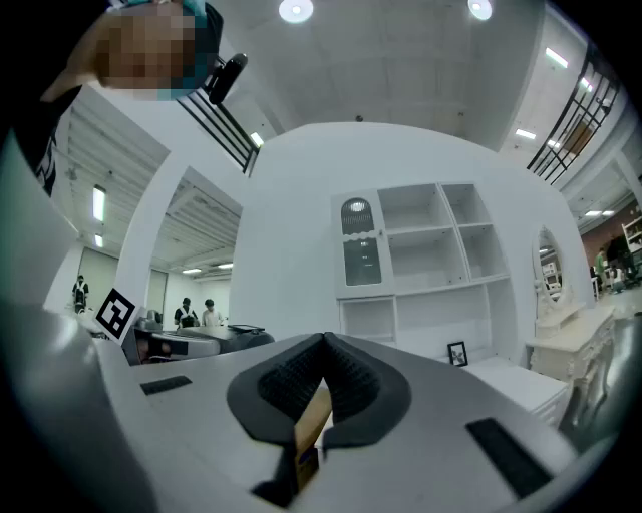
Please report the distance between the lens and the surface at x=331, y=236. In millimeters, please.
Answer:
Roughly 1202 mm.
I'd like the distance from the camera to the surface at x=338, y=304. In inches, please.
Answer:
Roughly 30.7 in.
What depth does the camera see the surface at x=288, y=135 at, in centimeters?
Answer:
Roughly 201.8 cm.
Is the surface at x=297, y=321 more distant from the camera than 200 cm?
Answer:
No.
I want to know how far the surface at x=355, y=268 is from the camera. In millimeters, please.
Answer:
Roughly 792 mm.
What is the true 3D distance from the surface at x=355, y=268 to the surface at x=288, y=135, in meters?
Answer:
Roughly 2.486 m.
